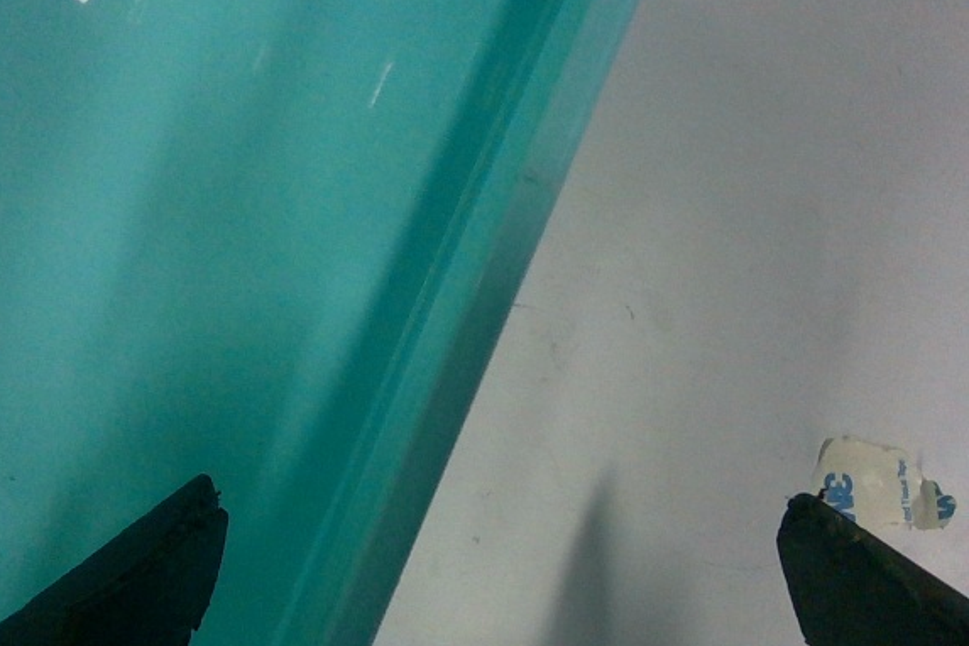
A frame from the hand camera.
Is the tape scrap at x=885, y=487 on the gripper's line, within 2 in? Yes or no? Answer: no
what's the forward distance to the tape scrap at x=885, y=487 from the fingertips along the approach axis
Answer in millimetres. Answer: about 51 mm
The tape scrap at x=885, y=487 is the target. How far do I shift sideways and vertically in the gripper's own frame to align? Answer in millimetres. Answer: 97 mm to the right / 41 mm down
